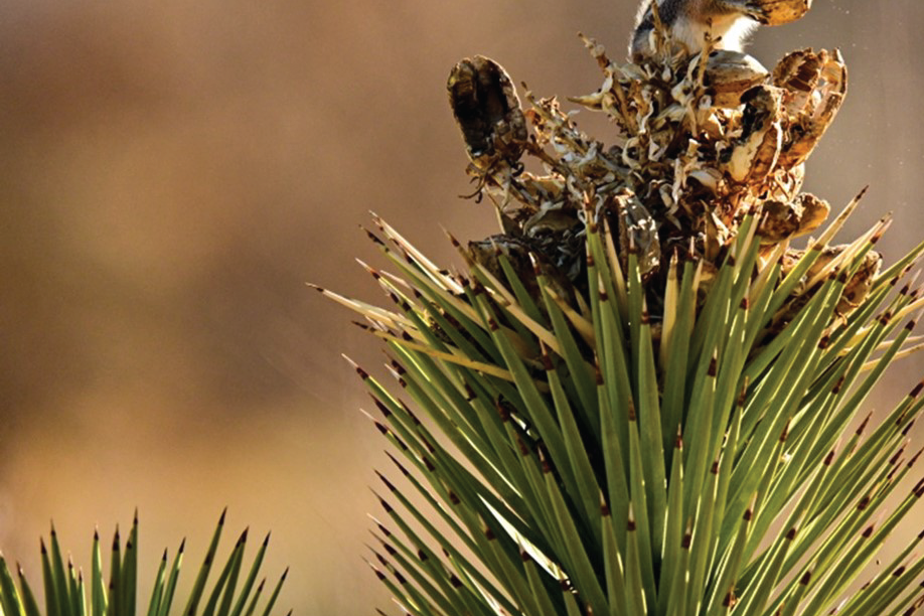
1. What's the grasp width for the dried seed pod @ (487, 113)? Report lengths in cm.
3 cm
2. How far off is the dried seed pod @ (487, 113) from whoever took this picture? Report lengths in cm.
81 cm
